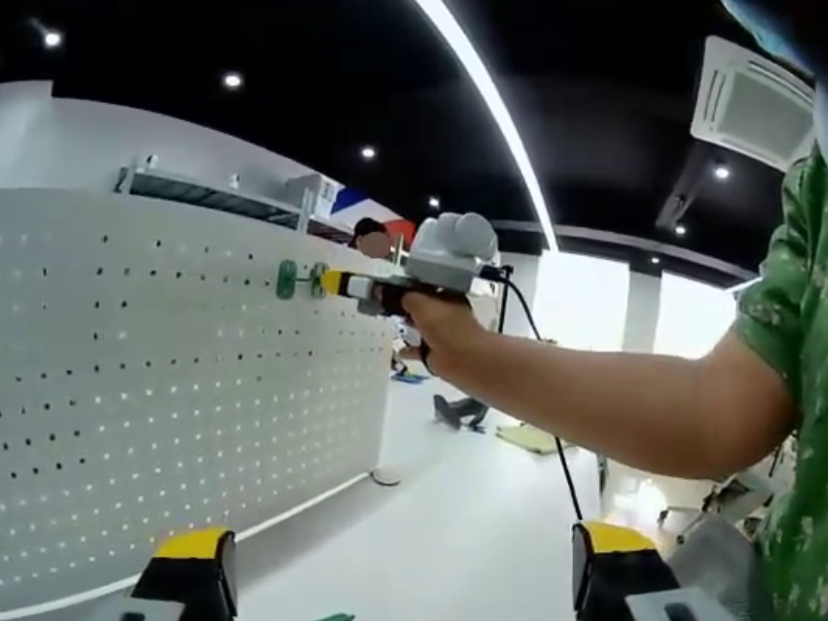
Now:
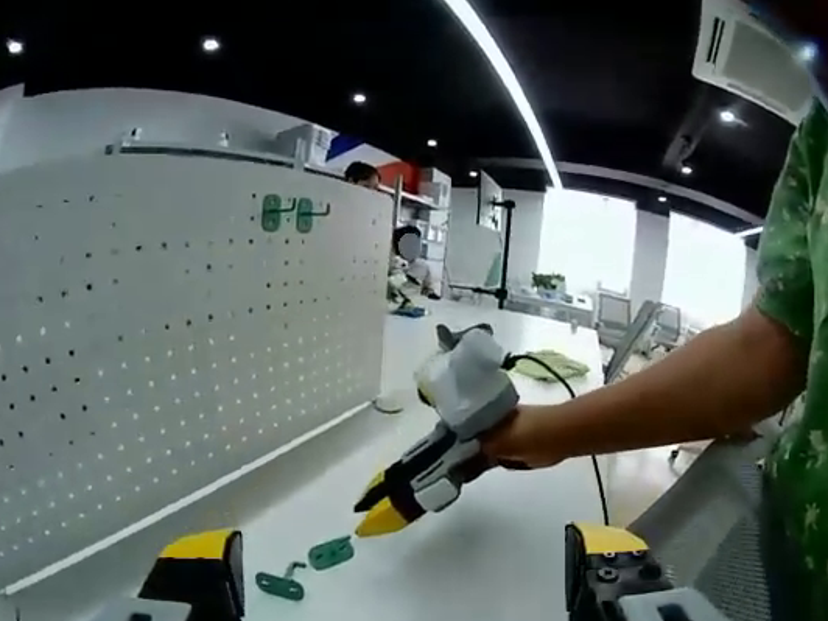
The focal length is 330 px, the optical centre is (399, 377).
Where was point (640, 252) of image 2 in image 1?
[632, 314]
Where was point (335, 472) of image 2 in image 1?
[333, 545]
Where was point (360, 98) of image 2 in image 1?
[368, 153]
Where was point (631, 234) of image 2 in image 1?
[623, 295]
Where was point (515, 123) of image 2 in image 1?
[515, 184]
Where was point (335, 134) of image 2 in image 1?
[341, 187]
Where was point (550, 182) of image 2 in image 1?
[546, 246]
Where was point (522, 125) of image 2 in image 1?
[521, 186]
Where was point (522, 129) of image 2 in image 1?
[521, 191]
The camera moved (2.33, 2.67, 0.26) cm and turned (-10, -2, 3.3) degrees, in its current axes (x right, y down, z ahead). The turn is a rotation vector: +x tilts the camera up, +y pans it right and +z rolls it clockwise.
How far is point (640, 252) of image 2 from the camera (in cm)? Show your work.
Same point in image 1: (632, 314)
Lens distortion: too large to triangulate
Estimated depth ≈ 406.1 cm
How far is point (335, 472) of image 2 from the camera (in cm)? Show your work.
Same point in image 1: (333, 545)
Lens distortion: too large to triangulate
Estimated depth ≈ 40.9 cm
